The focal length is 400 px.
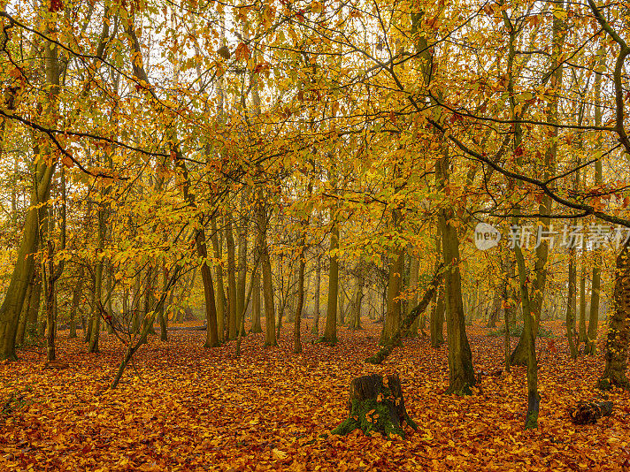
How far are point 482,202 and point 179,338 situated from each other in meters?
15.5

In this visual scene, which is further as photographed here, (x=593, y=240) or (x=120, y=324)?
(x=593, y=240)

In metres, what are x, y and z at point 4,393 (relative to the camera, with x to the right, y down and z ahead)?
(-5.22, 2.66, 6.68)

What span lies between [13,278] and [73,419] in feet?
19.4

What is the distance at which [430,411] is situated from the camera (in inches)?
264

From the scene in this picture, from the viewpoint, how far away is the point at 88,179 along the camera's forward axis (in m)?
3.68

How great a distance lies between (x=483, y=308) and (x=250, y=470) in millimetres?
39413

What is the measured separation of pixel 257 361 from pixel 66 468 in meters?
7.15

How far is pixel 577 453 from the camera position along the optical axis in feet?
16.3

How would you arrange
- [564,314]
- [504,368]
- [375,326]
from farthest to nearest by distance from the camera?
[564,314]
[375,326]
[504,368]

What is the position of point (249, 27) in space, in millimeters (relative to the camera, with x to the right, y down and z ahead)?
(-573, -1836, 3491)

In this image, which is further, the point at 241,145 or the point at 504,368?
the point at 504,368

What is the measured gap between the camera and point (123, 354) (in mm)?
12082

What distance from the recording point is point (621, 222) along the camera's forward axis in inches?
116

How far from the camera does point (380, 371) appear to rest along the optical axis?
10055mm

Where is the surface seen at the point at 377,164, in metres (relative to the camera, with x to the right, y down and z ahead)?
(0.88, -1.01, 5.59)

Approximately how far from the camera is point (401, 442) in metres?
5.21

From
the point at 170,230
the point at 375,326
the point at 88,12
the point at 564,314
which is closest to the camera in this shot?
the point at 170,230

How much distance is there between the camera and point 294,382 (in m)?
8.96

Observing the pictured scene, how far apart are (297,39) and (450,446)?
5361mm

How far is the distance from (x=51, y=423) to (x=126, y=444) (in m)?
1.39

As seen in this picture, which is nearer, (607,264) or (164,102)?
(164,102)

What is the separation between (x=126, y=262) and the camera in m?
7.45
